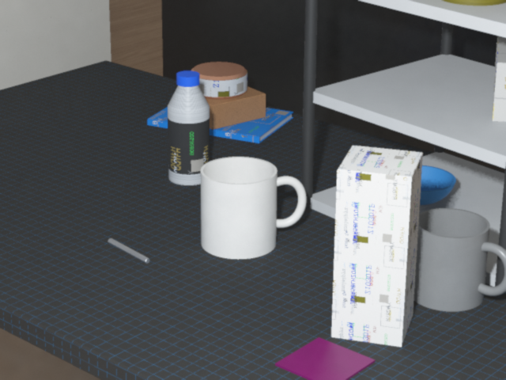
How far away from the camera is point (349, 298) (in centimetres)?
126.0

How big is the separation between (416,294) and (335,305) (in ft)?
0.418

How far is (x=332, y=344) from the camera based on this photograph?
4.145 feet

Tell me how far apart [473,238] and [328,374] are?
0.225 m

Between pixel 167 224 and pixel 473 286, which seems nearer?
pixel 473 286

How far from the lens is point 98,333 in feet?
4.218

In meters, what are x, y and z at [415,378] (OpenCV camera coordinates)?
(0.156, 0.182, 1.207)

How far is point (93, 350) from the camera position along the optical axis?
125.4cm

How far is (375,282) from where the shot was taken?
1.245 m

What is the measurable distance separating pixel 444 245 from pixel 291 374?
0.225 m

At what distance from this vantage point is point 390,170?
121.0 centimetres

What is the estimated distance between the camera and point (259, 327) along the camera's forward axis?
130.1 centimetres

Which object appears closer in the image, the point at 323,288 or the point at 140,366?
the point at 140,366

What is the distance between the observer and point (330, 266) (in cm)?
143.7

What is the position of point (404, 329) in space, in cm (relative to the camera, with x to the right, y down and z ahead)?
(15.3, 14.1, 127.0)

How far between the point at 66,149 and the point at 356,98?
481mm

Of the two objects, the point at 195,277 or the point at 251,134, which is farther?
the point at 251,134
